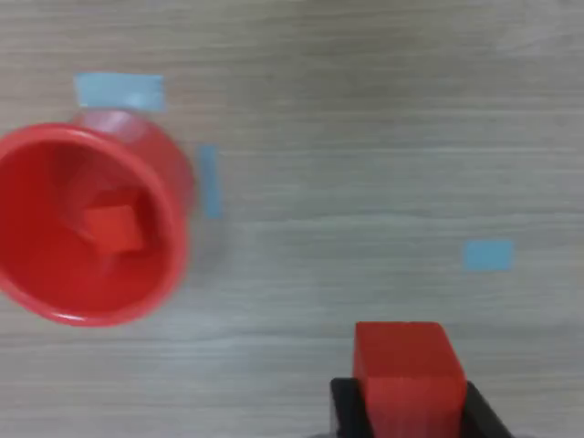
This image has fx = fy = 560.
- the surface at column 580, row 198 range from camera: 0.313 meters
- camera range to the red bin @ column 36, row 274: 0.271 meters
- distance from the red bin @ column 36, row 274 to the surface at column 343, row 339: 0.182 meters
- depth of the surface at column 307, row 333: 0.351 meters
- more remote of the surface at column 111, row 141 and the surface at column 265, row 313: the surface at column 265, row 313
- camera proximity the surface at column 56, row 64 vs the surface at column 343, row 339: the surface at column 56, row 64
